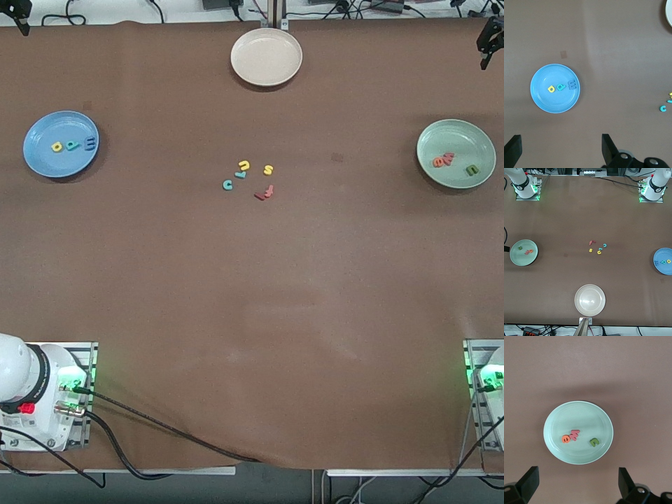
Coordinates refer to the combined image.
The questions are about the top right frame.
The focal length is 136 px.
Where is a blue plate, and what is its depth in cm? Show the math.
Position in the image: (541, 101)
Edges: (530, 88), (580, 88)
Size in the image = 580 - 530 = 50 px
Physical size ~ 19.8 cm
Distance from the camera = focal length * physical size / size in the image = 136 * 19.8 / 50 = 53.9 cm
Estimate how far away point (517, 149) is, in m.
0.139
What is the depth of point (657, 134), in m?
0.568
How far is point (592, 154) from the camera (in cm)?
58.5
